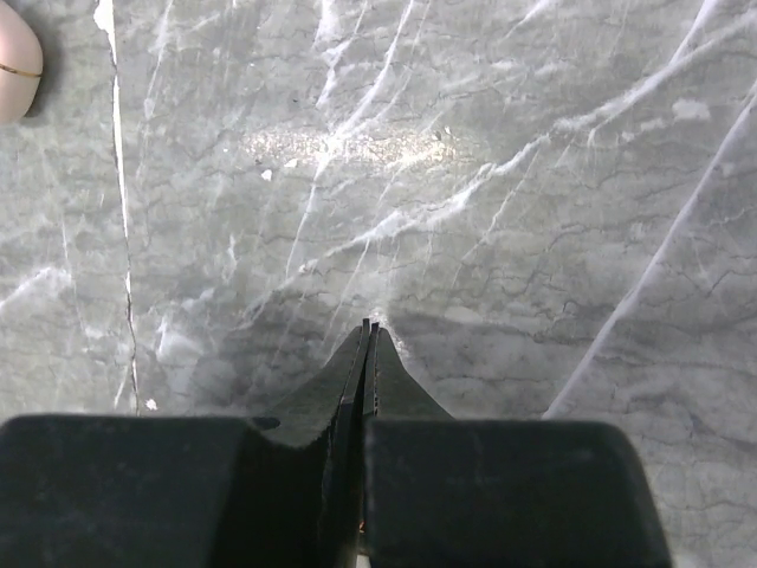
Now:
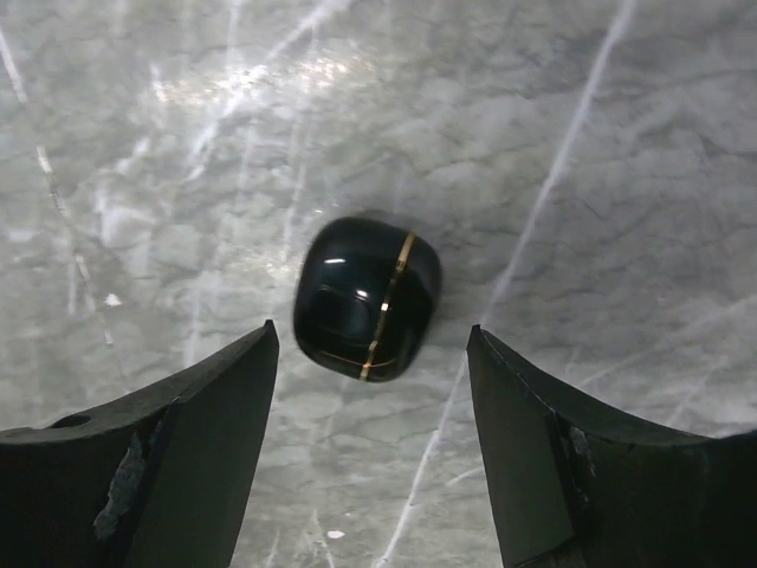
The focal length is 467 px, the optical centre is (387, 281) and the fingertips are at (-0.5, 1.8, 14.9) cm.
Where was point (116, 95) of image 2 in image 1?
[197, 251]
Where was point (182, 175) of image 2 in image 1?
[234, 324]
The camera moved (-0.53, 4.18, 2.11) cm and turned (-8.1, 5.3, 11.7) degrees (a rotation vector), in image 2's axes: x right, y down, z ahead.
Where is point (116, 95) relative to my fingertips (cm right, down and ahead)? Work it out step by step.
Match in image 1: (197, 251)
Lens distortion: small
Corrected for the turn = (197, 251) rotated by (8.1, -5.3, -11.7) degrees = (132, 228)
Disparity in y = 228 - 95 = 133 px
Pixels from centre = 228 - 281 = -53 px
Depth = (focal length * move down - pixels from centre * move ahead) / disparity = (467 * 4.18 - (-53) * 2.11) / 133 = (1952.06 - (-111.83)) / 133 = 2063.89 / 133 = 15.5 cm
Right of the camera: about -9.1 cm
Down from the camera: about -6.3 cm
Offset = (right, down, depth) - fingertips = (-9.1, -6.3, 15.5) - (-0.5, 1.8, 14.9) = (-8.6, -8.1, 0.6) cm
Between the fingers? no
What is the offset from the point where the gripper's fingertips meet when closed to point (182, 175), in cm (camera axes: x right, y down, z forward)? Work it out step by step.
Match in image 1: (234, 324)
Lens distortion: small
Corrected for the turn = (234, 324) rotated by (8.1, -5.3, -11.7) degrees = (192, 294)
Disparity in y = 294 - 175 = 119 px
Pixels from centre = 294 - 281 = 13 px
Depth = (focal length * move down - pixels from centre * move ahead) / disparity = (467 * 4.18 - 13 * 2.11) / 119 = (1952.06 - 27.43) / 119 = 1924.63 / 119 = 16.2 cm
Right of the camera = (x - centre x) * depth / focal length = (182 - 387) * 16.2 / 467 = -7.1 cm
Down from the camera = (y - centre y) * depth / focal length = (175 - 281) * 16.2 / 467 = -3.7 cm
Offset = (right, down, depth) - fingertips = (-7.1, -3.7, 16.2) - (-0.5, 1.8, 14.9) = (-6.6, -5.5, 1.3) cm
Between the fingers? no
